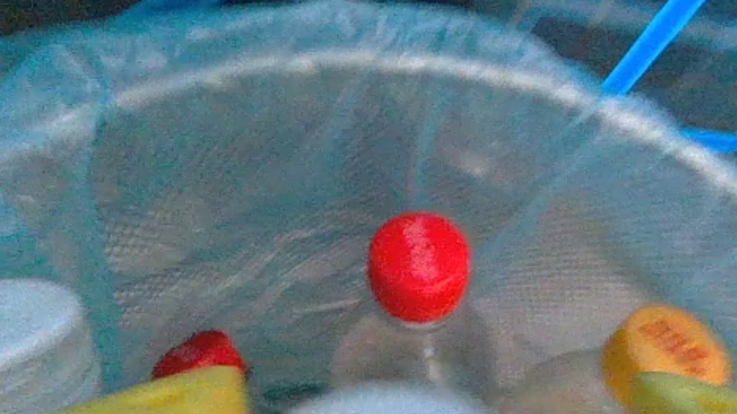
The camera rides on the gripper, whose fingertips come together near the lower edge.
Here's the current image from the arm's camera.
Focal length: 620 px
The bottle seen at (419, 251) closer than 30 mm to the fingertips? nope
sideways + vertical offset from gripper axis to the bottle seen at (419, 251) 4 mm to the left; 25 mm down
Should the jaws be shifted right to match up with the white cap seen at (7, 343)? nope
